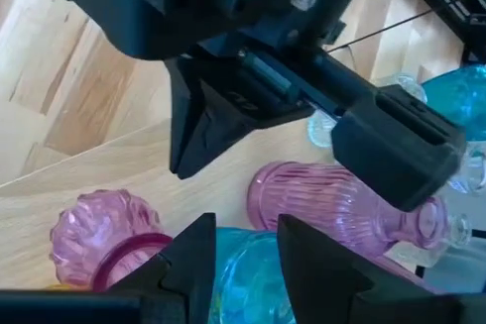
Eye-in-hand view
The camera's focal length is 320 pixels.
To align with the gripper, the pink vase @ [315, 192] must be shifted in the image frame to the left.
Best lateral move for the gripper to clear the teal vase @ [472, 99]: left.
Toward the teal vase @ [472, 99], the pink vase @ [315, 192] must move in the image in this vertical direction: up.
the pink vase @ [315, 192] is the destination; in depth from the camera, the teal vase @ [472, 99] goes closer
